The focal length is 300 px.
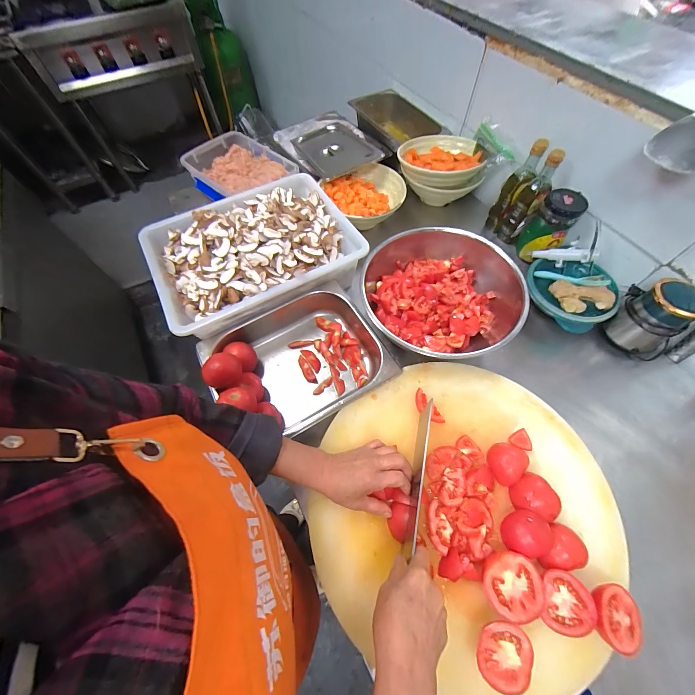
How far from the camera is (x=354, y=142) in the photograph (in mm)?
915

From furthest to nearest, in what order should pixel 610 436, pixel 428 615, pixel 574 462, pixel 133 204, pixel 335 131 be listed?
pixel 133 204, pixel 335 131, pixel 610 436, pixel 574 462, pixel 428 615

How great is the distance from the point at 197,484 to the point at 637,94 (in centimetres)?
86.2

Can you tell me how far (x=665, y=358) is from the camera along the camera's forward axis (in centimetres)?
64.0

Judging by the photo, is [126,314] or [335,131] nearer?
[335,131]

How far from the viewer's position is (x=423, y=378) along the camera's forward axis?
21.80 inches

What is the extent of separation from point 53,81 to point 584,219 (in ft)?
8.31

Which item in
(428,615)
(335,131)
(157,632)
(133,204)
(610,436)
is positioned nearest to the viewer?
(157,632)

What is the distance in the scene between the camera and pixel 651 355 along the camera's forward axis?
600 millimetres

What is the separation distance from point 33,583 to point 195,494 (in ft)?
0.29

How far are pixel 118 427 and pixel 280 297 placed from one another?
0.46 m

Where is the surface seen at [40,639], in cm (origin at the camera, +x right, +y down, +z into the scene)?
(-14.3, 13.6, 14.0)

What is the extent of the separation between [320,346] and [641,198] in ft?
2.25

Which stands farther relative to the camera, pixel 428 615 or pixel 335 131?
pixel 335 131

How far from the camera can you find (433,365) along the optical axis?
1.853 ft

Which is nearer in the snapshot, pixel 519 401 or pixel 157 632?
pixel 157 632

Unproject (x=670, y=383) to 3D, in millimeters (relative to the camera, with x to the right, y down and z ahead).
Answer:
(660, 73, 612)

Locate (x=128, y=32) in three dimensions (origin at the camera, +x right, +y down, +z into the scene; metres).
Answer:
(-1.122, -1.611, 1.536)

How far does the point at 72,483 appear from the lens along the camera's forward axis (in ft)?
0.57

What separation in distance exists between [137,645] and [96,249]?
2439 mm

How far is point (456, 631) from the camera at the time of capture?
380 millimetres

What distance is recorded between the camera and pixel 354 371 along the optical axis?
617 mm

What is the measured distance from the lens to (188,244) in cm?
62.7
